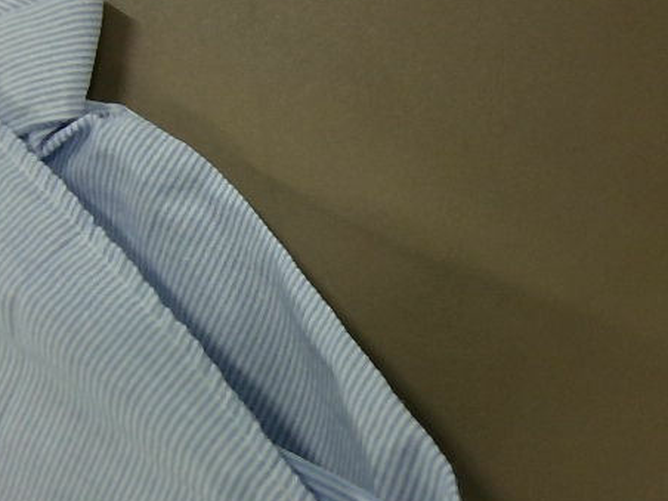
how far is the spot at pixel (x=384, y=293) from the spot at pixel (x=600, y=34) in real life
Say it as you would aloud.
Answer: Ten centimetres
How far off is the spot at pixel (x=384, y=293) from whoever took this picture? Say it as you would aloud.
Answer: Twenty-one centimetres
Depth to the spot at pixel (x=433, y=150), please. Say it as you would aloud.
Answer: Twenty-one centimetres
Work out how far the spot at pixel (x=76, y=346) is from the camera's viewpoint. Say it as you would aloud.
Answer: Twenty centimetres
